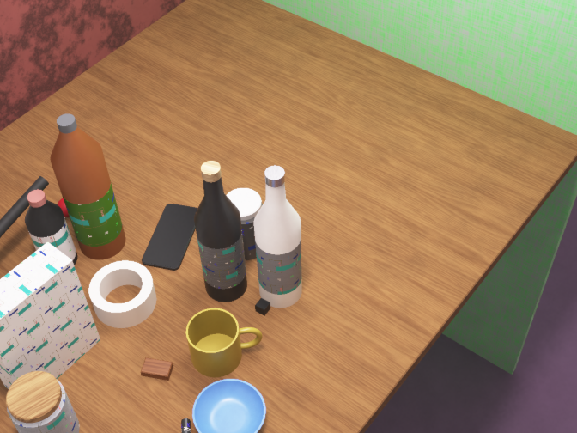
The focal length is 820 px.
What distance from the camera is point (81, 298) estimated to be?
1.305 metres

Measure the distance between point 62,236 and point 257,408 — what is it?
0.467 meters

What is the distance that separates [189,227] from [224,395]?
0.369 m

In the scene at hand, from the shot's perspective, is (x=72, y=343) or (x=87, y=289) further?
(x=87, y=289)

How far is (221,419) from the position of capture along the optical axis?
129.8 centimetres

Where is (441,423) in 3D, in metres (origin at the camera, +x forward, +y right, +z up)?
(2.290, 0.423, -0.571)

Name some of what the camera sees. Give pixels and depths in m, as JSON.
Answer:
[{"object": "bottle", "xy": [48, 225], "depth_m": 1.411}, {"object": "phone", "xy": [171, 237], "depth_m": 1.543}, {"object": "block", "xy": [156, 368], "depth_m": 1.349}]

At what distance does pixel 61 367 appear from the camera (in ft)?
4.429

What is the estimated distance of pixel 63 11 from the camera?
5.760 feet

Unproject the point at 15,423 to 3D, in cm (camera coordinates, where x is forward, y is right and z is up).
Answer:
(119.1, -40.1, -30.5)

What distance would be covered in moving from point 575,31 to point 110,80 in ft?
3.264

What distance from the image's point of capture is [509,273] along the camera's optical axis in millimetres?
2114

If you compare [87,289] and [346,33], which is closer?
[87,289]

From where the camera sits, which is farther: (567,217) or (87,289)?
(567,217)

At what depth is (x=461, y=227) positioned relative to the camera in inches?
61.19

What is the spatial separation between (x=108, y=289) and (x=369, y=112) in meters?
0.683

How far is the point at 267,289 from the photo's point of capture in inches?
55.62

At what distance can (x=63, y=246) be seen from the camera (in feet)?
4.796
